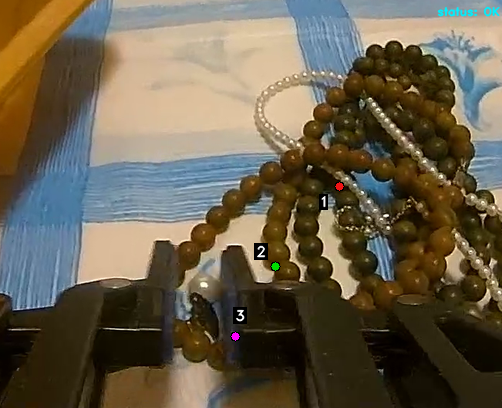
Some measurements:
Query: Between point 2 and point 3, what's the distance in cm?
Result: About 8.2 cm
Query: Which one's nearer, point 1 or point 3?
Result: Point 3
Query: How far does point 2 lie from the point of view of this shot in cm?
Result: About 17.5 cm
